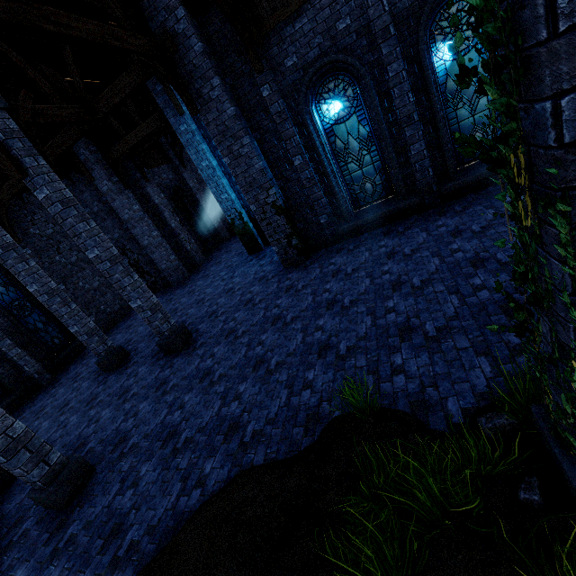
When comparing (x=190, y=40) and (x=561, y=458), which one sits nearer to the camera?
(x=561, y=458)

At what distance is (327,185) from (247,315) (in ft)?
15.2

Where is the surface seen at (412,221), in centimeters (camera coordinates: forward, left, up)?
(838, -363, 193)

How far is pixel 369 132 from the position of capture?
26.9 feet

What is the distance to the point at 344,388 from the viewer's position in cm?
446

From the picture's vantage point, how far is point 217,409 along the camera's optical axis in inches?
216

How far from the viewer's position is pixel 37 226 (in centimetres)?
1327

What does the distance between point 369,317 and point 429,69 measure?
6031 millimetres

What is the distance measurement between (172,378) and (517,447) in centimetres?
693

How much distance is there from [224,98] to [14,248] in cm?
731

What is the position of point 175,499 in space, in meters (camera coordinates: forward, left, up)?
(4.21, 1.64, -3.10)

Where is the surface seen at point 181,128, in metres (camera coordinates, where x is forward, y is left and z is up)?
(11.49, 4.26, 6.37)

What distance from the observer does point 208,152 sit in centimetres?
1180

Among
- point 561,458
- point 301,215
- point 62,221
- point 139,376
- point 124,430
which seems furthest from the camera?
point 301,215

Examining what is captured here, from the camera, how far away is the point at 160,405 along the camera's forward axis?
654 cm

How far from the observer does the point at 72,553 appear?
4.29 meters

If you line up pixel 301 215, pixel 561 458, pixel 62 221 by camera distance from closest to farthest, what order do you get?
pixel 561 458, pixel 62 221, pixel 301 215

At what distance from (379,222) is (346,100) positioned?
355cm

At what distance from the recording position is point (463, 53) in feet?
22.7

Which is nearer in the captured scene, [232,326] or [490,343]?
[490,343]

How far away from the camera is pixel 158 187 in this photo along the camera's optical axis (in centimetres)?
1662

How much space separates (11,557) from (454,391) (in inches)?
296

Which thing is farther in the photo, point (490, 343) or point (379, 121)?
point (379, 121)
